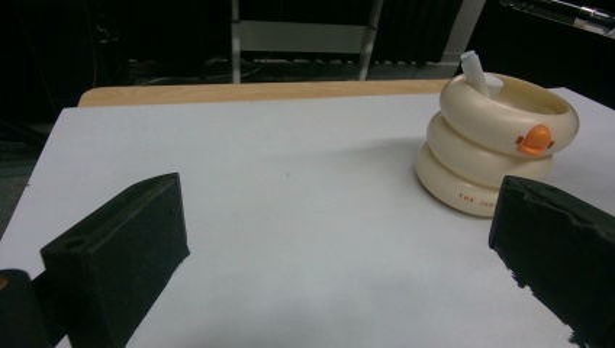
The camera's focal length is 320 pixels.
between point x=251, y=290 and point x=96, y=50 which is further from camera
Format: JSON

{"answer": "point x=96, y=50"}

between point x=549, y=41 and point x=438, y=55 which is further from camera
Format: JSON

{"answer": "point x=438, y=55"}

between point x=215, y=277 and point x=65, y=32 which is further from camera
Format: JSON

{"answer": "point x=65, y=32"}

